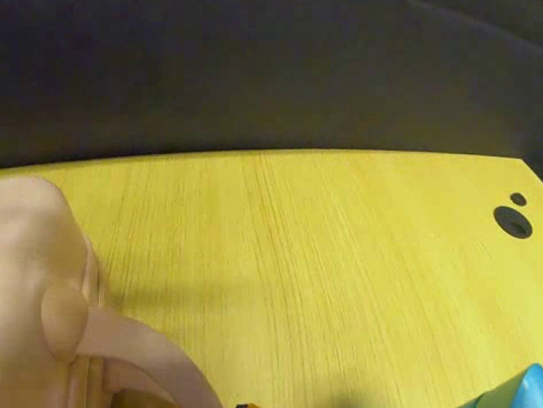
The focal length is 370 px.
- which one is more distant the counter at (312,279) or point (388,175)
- point (388,175)
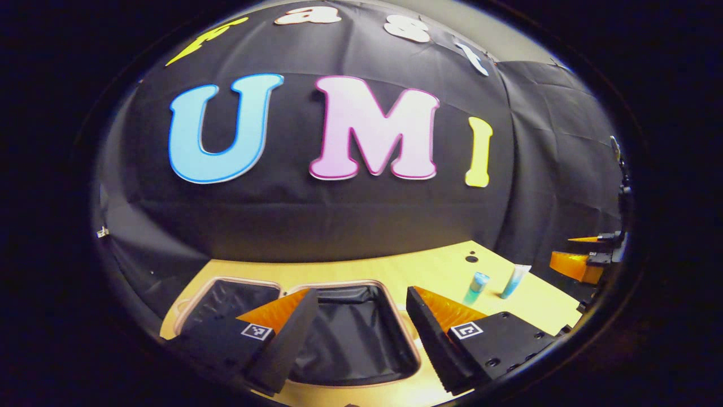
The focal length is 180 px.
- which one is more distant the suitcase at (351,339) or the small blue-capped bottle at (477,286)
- the small blue-capped bottle
